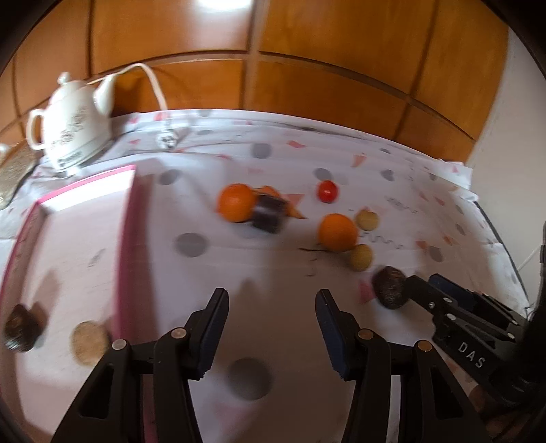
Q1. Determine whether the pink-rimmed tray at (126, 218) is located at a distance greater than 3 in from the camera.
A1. yes

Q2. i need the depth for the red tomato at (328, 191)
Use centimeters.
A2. 24.4 cm

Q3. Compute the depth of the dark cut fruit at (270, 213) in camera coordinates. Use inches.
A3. 7.2 in

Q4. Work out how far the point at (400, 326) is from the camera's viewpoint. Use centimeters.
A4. 15.5 cm

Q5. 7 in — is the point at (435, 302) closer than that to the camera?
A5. yes

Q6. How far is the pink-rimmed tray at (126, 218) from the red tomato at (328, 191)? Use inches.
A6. 8.7 in

